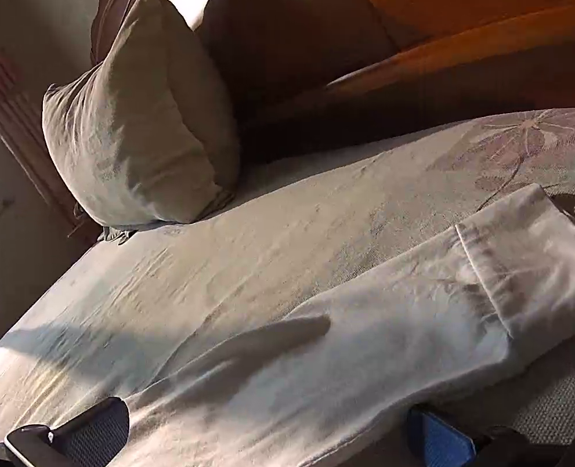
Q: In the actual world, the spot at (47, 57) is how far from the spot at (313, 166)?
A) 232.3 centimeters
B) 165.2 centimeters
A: A
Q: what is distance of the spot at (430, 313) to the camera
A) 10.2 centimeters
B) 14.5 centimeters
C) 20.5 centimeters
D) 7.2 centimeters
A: B
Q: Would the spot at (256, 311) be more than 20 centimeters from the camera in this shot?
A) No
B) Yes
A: B
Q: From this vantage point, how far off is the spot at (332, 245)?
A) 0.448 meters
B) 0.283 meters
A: B
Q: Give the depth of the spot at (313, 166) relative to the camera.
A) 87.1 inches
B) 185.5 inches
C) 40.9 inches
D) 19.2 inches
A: D
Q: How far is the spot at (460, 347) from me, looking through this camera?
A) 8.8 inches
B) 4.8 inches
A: B
